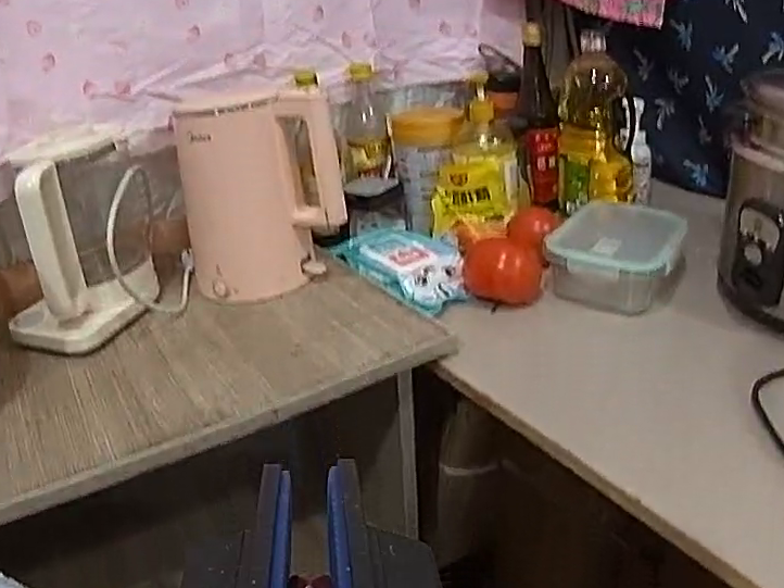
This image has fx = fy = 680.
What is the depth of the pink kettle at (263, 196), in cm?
78.3
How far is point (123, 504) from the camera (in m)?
0.98
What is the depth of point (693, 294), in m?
0.72
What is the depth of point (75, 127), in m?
0.77
